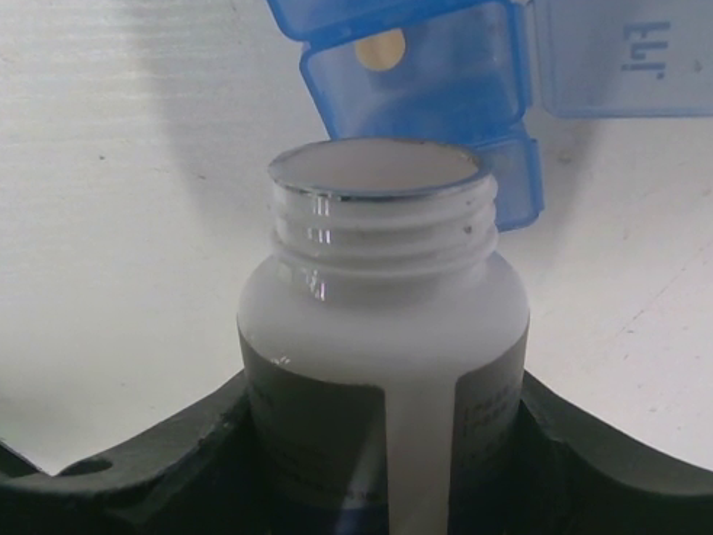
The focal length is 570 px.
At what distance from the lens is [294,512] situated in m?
0.098

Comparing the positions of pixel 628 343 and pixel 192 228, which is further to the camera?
pixel 628 343

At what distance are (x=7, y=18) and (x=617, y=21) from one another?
0.380ft

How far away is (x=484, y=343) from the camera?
0.083m

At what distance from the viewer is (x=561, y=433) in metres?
0.082

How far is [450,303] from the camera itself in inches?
3.27

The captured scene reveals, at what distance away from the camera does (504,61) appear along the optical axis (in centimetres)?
10.4

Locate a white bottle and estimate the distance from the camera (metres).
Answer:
[384,372], 0.079 metres

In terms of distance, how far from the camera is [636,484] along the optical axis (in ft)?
0.190

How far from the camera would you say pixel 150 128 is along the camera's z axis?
136 mm

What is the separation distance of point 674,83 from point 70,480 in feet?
0.386

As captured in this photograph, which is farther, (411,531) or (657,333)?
(657,333)

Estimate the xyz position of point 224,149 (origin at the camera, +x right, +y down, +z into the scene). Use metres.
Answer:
(-0.032, -0.028, 0.140)

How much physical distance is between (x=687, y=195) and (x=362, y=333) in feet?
0.382

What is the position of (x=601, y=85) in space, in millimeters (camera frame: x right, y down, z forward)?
(47, -35, 106)

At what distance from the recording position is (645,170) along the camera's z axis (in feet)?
0.469

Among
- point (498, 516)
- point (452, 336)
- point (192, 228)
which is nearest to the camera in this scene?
point (452, 336)

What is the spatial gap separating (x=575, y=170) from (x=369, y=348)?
91 mm
